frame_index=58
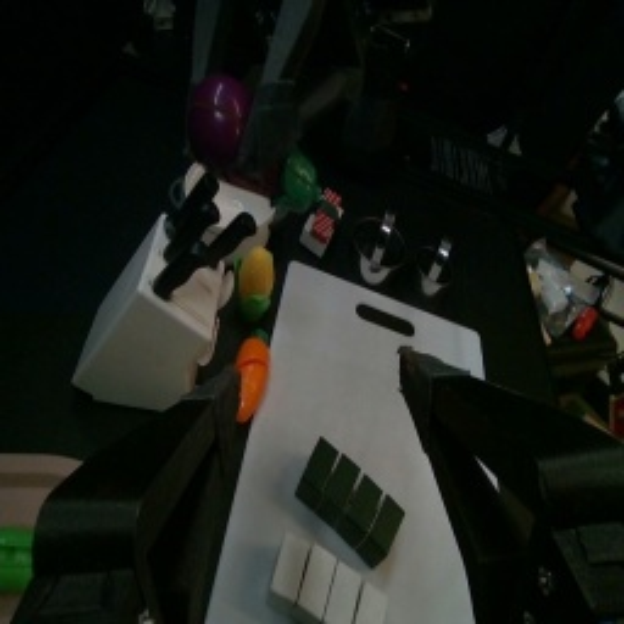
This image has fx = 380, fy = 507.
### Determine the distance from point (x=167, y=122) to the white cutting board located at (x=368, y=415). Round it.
I get 0.46 meters.

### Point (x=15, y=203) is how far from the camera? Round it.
I'd say 0.45 meters.

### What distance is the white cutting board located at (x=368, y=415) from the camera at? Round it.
I'd say 0.42 meters.

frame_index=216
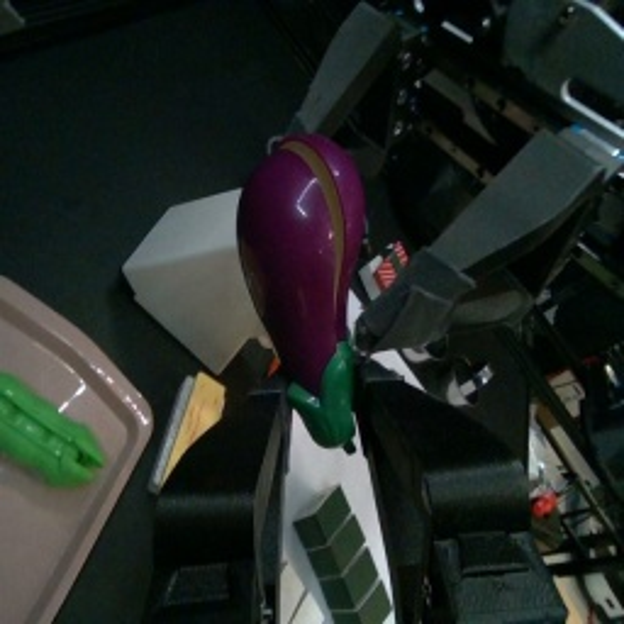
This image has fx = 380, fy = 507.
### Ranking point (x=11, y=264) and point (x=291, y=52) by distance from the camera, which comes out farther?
Point (x=291, y=52), I'd say.

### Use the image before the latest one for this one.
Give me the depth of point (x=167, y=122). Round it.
Somewhere near 0.60 meters.

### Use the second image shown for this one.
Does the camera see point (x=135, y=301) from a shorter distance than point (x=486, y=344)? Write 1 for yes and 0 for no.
1

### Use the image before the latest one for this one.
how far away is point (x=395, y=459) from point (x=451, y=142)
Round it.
Best guess: 0.60 meters.

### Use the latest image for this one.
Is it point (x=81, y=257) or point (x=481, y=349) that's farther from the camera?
I think point (x=481, y=349).

